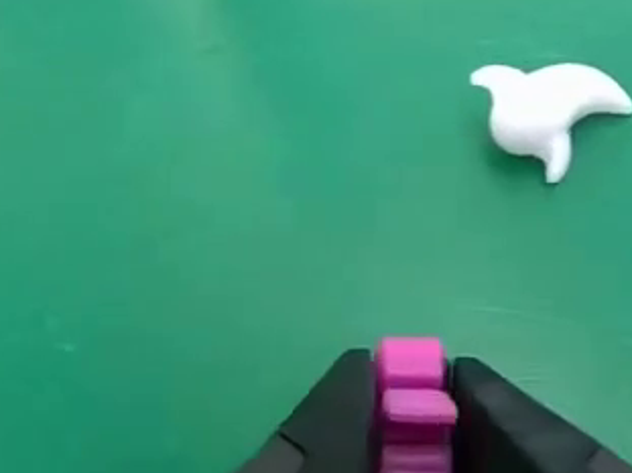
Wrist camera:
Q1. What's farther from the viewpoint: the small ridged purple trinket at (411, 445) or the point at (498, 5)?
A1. the point at (498, 5)

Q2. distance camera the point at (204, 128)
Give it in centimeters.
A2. 13.5 centimeters

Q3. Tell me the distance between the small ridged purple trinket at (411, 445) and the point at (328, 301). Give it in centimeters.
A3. 3.1 centimeters

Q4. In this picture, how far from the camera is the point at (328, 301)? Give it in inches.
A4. 4.3 inches

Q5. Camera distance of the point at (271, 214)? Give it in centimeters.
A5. 12.2 centimeters

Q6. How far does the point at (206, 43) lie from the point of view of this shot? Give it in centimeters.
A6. 14.8 centimeters

